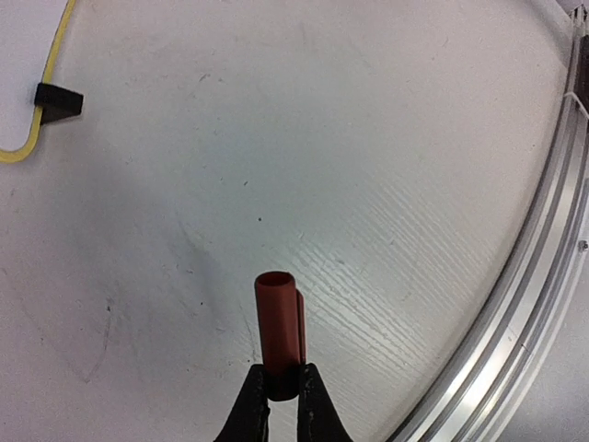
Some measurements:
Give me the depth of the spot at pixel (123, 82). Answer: 17.1 cm.
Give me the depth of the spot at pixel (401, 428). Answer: 16.9 cm.
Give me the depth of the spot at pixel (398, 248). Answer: 18.6 cm.
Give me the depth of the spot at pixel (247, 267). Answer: 16.9 cm.
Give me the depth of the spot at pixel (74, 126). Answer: 16.1 cm.
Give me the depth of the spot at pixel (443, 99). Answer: 20.9 cm.
